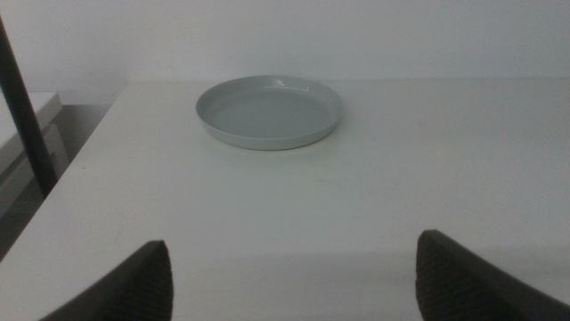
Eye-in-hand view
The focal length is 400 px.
Query: What's the approach distance from the fingertips to the thin dark pole located at (14, 92) (millimetres)? Roughly is fine.
Result: 259 millimeters
Query: Lateral shift needed to align the end effector with the thin dark pole located at (14, 92) (millimetres)? Roughly is fine.
Result: left: 245 millimeters
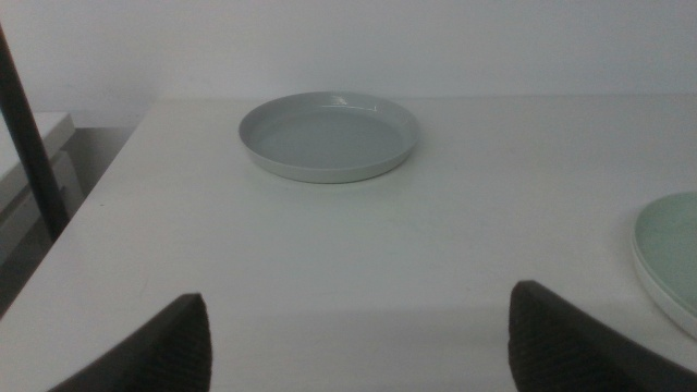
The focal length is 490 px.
Query: What's the approach distance from the fingertips to the dark pole located at (17, 115) (millimetres)? Roughly is fine.
Result: 258 millimeters
Query: Lateral shift needed to align the end effector with the dark pole located at (17, 115) (millimetres)? Roughly is fine.
Result: left: 245 millimeters
